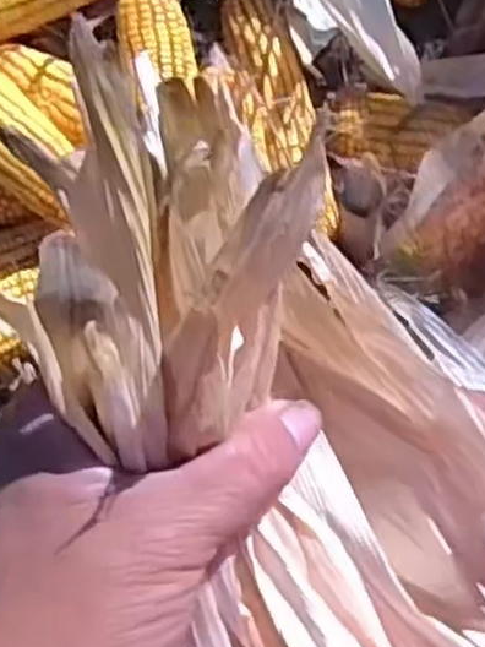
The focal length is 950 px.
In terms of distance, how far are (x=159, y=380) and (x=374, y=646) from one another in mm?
102

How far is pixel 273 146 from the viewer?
68.2 cm

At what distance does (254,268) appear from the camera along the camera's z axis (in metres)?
0.207

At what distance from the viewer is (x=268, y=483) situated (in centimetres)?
22.3

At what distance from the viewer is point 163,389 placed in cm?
21.2

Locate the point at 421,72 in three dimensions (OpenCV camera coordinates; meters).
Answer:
(0.130, -0.181, 0.688)

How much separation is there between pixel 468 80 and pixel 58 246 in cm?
56.8

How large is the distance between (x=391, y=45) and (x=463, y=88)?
64mm

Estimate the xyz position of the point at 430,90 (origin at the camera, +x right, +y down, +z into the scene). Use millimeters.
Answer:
(139, -172, 703)

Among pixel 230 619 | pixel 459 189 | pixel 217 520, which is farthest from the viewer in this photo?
pixel 459 189

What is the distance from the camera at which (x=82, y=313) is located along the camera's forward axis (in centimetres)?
19.6

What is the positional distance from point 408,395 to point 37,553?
0.098 meters

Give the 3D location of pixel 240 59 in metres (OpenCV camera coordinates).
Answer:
(0.000, -0.193, 0.712)

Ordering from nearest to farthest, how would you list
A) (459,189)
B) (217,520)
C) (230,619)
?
(217,520)
(230,619)
(459,189)

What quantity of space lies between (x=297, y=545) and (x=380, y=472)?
0.111 ft

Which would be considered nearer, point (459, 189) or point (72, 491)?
point (72, 491)

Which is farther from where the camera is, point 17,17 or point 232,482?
point 17,17

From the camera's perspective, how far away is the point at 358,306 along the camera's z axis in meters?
0.228

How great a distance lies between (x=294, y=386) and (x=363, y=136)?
49.1cm

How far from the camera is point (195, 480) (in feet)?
0.704

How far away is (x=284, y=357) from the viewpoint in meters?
0.247

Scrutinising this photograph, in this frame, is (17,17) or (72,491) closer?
(72,491)

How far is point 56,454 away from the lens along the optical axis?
222mm
